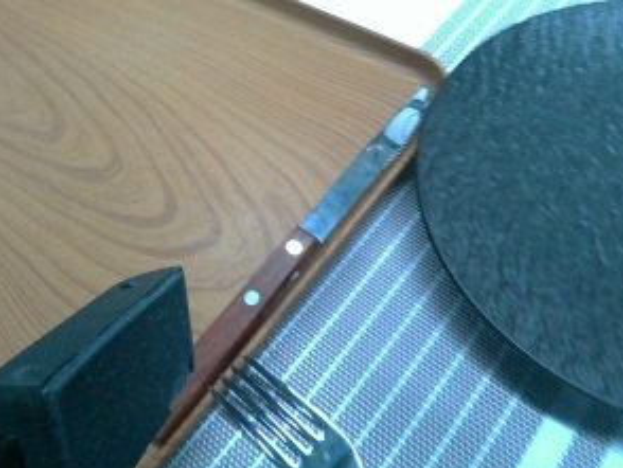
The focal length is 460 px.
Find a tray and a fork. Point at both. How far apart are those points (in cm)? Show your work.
Tray: at (85, 138), depth ≈ 24.5 cm
Fork: at (297, 439), depth ≈ 17.2 cm
Offset across the image ≈ 18.2 cm
Depth offset = 24.5 − 17.2 = 7.3 cm
Total distance = √(offset across the image² + depth offset²) = √(18.2² + 7.3²) = 19.6 cm
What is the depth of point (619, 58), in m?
0.23
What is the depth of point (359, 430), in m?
0.17
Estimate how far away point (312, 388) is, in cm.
18.0
